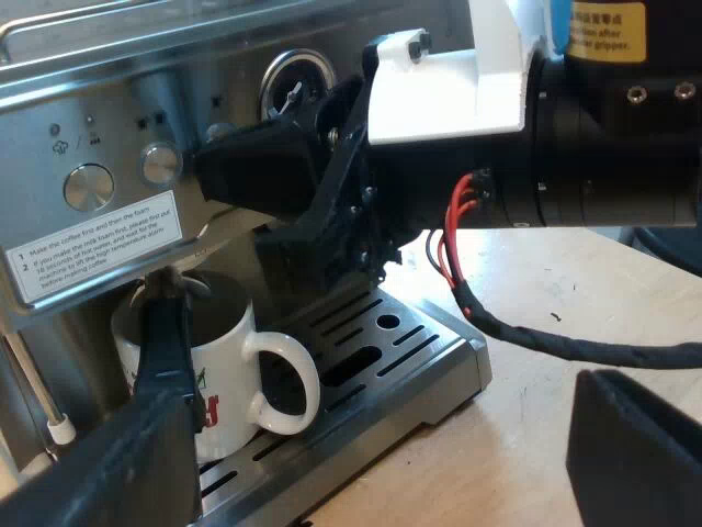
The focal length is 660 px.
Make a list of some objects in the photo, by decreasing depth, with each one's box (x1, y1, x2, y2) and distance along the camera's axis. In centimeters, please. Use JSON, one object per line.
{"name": "white mug", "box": [112, 272, 320, 463], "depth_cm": 37.4}
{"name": "silver espresso machine", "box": [0, 0, 491, 526], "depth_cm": 24.8}

